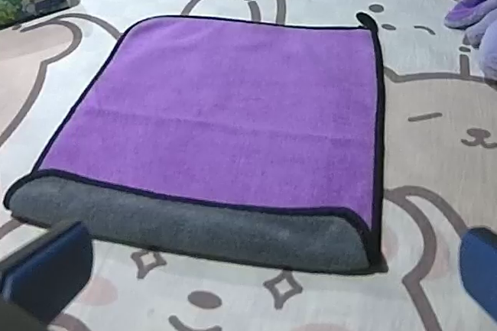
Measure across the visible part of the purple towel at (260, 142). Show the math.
True size ≈ 30.4 cm
Edges: (50, 140), (380, 144)
Apparent size = √((380 - 50)² + (144 - 140)²) = 330 px
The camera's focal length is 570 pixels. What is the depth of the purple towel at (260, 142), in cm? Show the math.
Distance from the camera = focal length · true size / apparent size = 570 · 30.4 / 330 = 52.5 cm
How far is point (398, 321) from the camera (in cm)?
36.9
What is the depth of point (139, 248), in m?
0.415
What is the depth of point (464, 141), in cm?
51.7
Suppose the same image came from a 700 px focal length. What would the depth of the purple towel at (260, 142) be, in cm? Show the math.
Distance from the camera = focal length · true size / apparent size = 700 · 30.4 / 330 = 64.5 cm
